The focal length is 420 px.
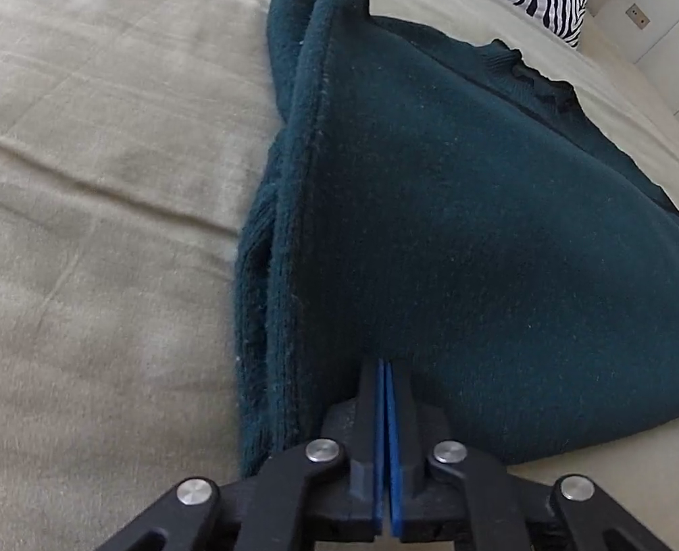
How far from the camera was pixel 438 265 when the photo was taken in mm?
141

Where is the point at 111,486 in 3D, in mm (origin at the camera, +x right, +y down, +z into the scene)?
(-53, 48, 76)

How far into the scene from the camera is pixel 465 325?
0.448 feet

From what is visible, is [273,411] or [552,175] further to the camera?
[552,175]

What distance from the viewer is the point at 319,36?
0.154 m

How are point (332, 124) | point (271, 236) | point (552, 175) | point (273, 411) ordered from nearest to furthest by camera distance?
point (273, 411)
point (271, 236)
point (332, 124)
point (552, 175)

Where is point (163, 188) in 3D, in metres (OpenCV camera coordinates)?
(-0.054, -0.026, 0.117)

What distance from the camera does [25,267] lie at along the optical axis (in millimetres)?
87

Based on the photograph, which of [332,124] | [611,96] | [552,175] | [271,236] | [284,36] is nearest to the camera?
[271,236]

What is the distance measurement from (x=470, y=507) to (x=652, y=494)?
179 millimetres

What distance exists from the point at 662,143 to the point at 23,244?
2.641 ft

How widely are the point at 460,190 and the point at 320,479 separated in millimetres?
126

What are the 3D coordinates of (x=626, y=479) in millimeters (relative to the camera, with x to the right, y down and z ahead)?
(132, 99, 143)

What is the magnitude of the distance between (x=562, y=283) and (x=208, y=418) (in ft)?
0.499

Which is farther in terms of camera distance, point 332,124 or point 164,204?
point 332,124

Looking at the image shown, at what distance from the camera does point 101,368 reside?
8.7cm

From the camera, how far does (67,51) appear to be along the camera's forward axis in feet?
0.385

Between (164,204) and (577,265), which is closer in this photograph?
(164,204)

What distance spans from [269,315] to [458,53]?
250mm

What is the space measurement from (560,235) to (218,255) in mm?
154

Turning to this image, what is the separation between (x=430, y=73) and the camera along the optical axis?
0.200 metres

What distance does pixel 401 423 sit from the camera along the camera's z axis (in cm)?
8.6

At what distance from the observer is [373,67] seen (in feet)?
0.579
